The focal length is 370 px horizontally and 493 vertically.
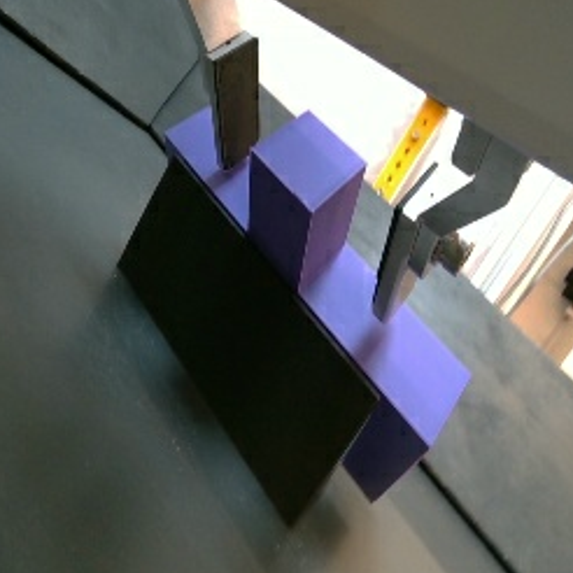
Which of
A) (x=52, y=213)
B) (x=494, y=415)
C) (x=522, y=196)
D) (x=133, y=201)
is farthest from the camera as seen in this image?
(x=522, y=196)

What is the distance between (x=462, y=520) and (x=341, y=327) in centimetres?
25.3

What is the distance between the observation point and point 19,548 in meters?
0.068

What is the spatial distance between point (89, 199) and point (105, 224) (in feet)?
0.061

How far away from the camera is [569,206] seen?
1.634 feet

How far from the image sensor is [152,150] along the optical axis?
0.432 meters

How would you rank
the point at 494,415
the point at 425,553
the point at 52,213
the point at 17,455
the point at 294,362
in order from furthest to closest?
the point at 494,415, the point at 425,553, the point at 52,213, the point at 294,362, the point at 17,455

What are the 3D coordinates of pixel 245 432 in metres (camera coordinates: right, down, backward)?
(-0.016, 0.042, -0.141)

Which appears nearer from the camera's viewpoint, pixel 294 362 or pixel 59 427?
pixel 59 427

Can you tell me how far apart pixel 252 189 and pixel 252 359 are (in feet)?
0.161

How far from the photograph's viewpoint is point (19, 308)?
0.108 meters

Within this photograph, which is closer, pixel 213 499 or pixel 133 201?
pixel 213 499

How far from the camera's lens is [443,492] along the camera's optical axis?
0.320 m

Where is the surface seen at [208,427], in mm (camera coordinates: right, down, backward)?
(-30, 40, -138)

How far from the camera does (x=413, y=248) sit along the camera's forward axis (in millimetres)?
108

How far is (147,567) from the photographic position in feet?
0.272

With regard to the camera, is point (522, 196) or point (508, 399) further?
point (522, 196)

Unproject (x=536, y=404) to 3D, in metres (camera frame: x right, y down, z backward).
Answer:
(0.254, 0.090, -0.369)

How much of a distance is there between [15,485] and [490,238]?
0.574 meters

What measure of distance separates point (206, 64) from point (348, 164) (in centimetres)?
6.0

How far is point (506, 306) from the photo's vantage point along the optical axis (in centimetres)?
50.0

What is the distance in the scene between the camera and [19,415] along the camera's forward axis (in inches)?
3.36

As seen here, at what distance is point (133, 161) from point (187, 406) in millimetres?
251
